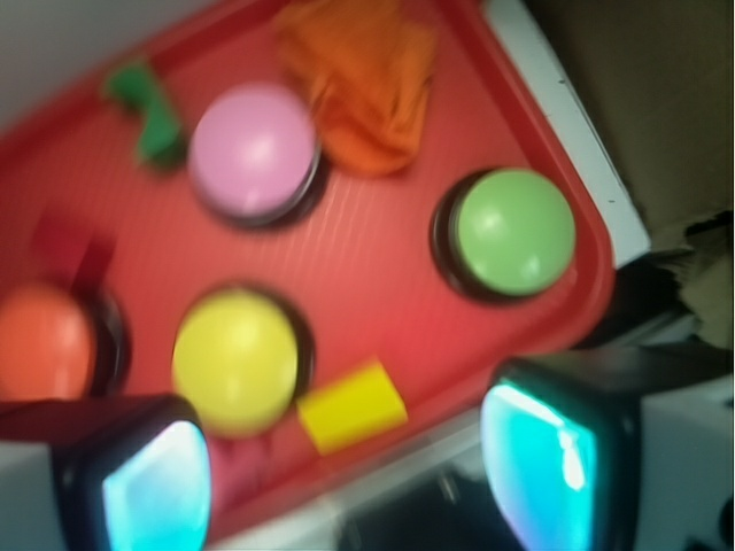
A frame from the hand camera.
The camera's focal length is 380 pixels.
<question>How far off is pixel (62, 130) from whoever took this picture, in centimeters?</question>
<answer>I'd estimate 26.3 centimeters.</answer>
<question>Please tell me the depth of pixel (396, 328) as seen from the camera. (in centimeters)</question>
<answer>25.3 centimeters.</answer>
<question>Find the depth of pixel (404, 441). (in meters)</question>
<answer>Its depth is about 0.232 meters.</answer>
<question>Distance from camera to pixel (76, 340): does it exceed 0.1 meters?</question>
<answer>yes</answer>
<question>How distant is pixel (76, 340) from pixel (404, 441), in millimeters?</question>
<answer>It's about 211 millimeters.</answer>
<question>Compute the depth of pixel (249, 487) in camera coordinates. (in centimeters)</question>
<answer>Roughly 23.9 centimeters from the viewpoint.</answer>
